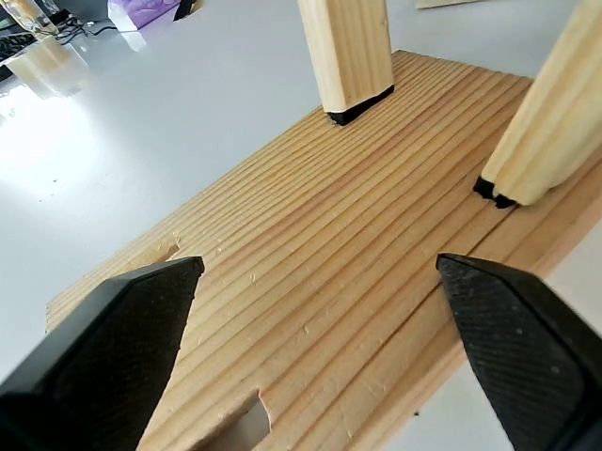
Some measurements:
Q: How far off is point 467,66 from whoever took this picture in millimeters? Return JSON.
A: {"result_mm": 175}
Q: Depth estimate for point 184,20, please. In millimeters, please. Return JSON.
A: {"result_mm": 499}
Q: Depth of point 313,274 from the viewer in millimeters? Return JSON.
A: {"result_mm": 122}
